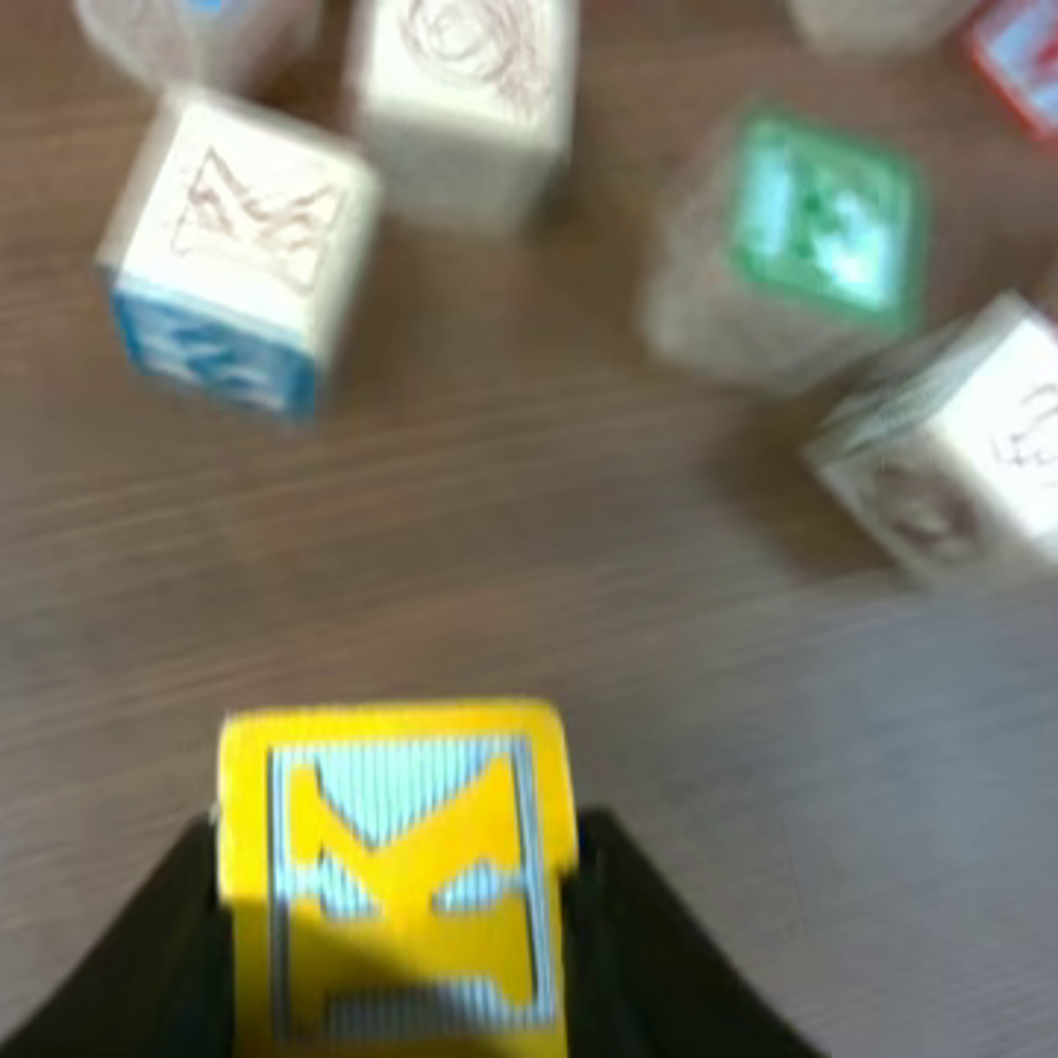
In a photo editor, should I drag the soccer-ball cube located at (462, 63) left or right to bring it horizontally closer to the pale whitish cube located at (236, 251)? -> left
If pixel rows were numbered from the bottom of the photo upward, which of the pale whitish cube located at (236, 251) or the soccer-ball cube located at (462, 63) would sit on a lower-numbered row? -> the pale whitish cube
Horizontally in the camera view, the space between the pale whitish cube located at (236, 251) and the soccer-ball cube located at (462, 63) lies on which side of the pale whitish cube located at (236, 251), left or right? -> right
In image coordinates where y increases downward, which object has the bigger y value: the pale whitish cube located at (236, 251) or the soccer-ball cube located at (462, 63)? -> the pale whitish cube
